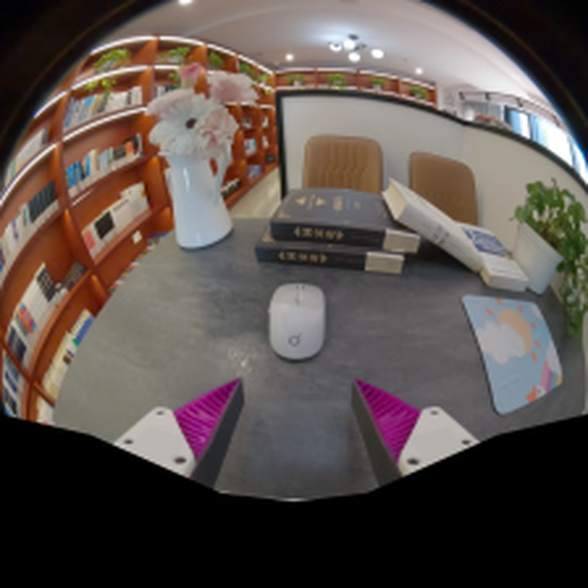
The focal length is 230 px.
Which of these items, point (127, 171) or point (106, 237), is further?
point (127, 171)

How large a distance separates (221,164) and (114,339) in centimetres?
33.6

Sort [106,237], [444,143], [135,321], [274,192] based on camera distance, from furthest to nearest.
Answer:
[274,192] → [106,237] → [444,143] → [135,321]

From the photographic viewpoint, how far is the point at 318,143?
98.7cm

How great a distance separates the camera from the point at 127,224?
1.23 m

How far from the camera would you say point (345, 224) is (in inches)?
12.91

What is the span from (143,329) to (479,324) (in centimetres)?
49.0

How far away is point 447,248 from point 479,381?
226mm

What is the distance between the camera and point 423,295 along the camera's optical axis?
0.993 ft

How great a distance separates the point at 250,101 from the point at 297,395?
12.583ft

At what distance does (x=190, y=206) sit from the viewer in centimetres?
37.7

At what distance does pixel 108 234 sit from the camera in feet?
3.52

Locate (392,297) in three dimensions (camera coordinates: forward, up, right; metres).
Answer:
(0.302, -0.006, 0.137)

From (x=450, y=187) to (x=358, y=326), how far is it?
940 mm

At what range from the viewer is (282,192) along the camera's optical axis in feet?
4.42

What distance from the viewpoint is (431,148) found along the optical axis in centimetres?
93.9

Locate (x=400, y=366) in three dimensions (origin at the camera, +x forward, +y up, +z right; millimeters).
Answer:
(226, -80, 117)

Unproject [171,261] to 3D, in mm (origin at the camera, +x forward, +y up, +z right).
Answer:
(402, 63, -240)

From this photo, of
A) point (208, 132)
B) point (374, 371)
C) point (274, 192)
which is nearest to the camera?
point (374, 371)

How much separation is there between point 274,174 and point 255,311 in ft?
13.38

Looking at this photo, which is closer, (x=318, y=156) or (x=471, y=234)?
(x=471, y=234)

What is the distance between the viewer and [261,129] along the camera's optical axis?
3025 millimetres

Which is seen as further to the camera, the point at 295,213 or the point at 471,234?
the point at 471,234
